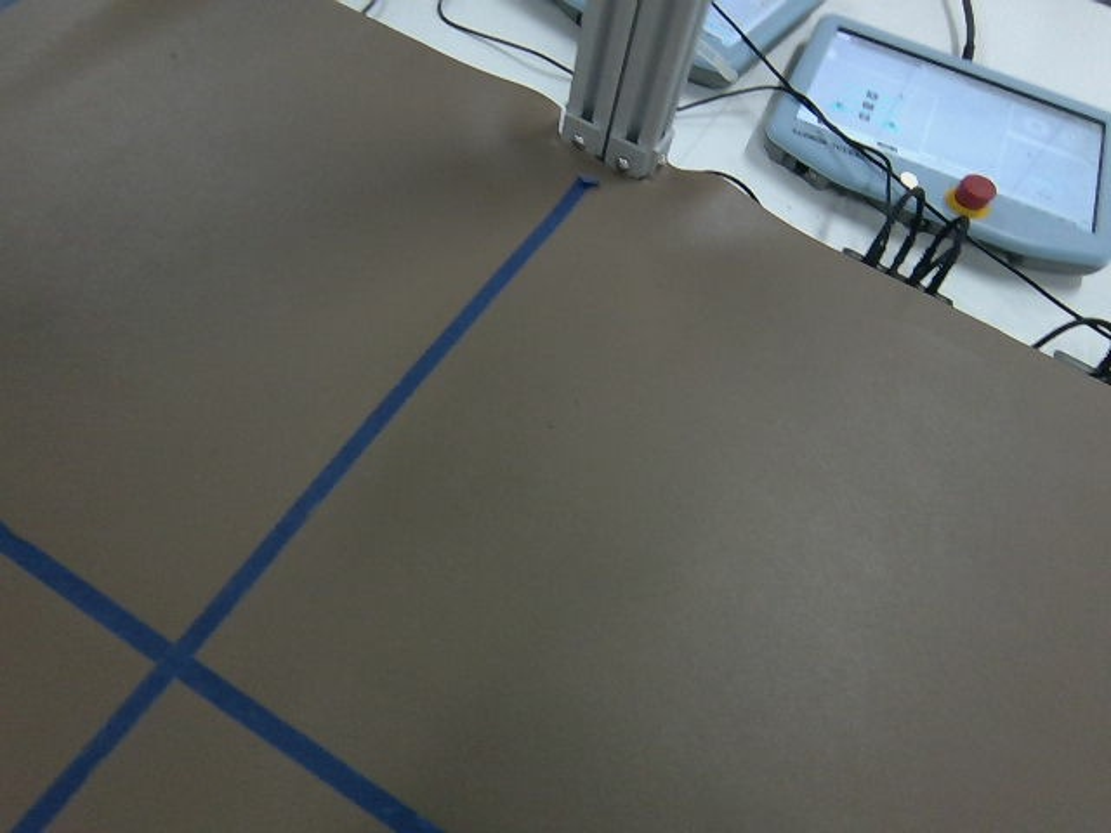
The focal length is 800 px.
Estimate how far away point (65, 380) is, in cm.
39.4
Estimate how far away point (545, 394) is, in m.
0.424
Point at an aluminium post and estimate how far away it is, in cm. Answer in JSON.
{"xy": [631, 85], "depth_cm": 46.6}
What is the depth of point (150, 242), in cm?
44.5
